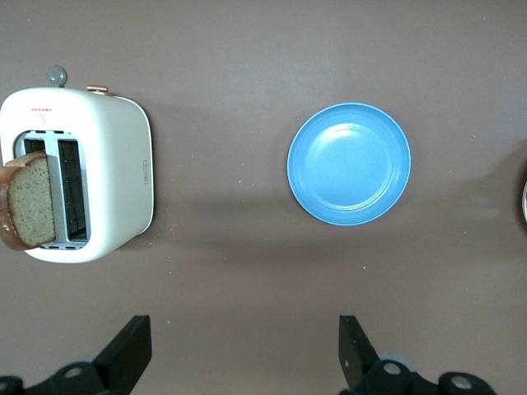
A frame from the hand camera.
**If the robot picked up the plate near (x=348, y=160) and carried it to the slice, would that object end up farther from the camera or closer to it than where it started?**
closer

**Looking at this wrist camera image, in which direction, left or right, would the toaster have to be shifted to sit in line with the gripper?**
right

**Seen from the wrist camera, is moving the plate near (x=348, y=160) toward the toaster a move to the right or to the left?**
left

